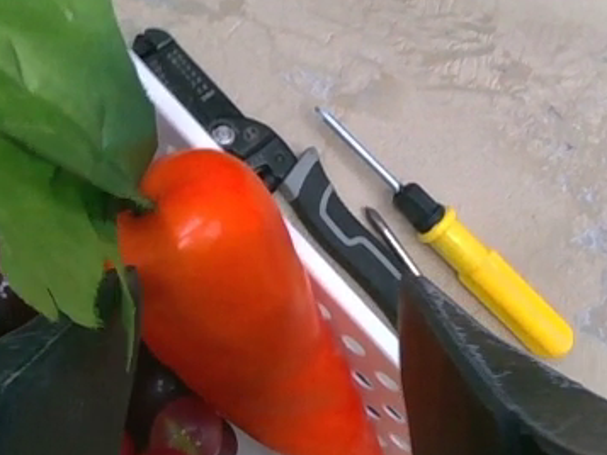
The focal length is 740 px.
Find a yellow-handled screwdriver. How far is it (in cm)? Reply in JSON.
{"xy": [487, 274], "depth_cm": 29.9}
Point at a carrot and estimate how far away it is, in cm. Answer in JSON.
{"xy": [237, 330], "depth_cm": 16.3}
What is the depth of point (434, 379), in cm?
10.8
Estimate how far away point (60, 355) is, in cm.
10.0
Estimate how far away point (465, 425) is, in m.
0.09
